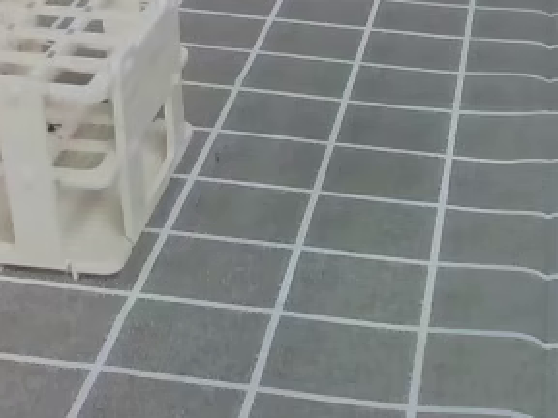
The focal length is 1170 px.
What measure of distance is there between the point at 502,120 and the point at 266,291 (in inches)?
6.13

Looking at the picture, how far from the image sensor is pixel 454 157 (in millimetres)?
459

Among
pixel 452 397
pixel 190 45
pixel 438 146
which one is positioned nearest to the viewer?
pixel 452 397

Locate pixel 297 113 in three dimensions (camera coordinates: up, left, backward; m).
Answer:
(0.039, -0.008, -0.488)

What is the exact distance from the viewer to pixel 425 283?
1.271 ft

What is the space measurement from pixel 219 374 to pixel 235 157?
0.424 ft

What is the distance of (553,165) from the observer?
0.46 meters

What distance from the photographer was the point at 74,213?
38.8cm

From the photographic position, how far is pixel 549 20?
1.890 ft

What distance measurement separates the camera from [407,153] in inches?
18.15

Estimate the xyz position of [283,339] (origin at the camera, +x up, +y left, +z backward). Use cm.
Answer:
(-4.0, -0.1, -36.1)

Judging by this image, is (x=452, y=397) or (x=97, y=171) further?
(x=97, y=171)

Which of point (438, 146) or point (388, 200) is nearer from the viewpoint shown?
point (388, 200)

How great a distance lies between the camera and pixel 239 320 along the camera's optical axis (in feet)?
1.21

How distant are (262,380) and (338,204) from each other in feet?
0.34

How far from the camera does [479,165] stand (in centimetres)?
45.5

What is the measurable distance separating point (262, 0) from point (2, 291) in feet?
0.84

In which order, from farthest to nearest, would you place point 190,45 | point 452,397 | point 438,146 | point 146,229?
1. point 190,45
2. point 438,146
3. point 146,229
4. point 452,397

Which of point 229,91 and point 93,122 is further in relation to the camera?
point 229,91

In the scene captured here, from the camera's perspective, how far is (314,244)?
0.41 meters

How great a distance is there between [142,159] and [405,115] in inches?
5.22

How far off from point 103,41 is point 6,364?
0.11 meters

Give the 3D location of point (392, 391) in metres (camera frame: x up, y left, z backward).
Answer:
(-0.053, -0.033, -0.340)
